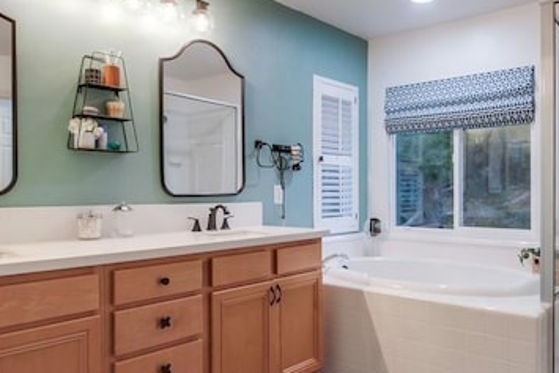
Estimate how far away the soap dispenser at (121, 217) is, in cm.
234.0
